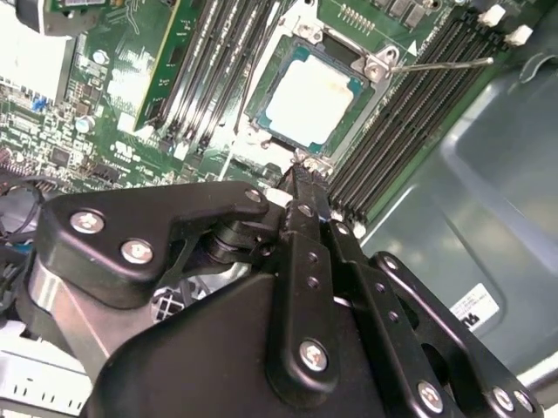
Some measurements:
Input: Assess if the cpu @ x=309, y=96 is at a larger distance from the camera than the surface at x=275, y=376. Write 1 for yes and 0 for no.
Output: 1
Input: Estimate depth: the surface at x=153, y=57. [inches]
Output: Close to 8in.
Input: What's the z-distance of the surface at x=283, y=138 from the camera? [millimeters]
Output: That's 224mm.
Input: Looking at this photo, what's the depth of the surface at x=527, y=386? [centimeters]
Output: Its depth is about 12cm.
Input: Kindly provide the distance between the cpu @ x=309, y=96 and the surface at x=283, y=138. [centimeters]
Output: Roughly 3cm.
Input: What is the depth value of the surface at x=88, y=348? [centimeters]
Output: 6cm from the camera.
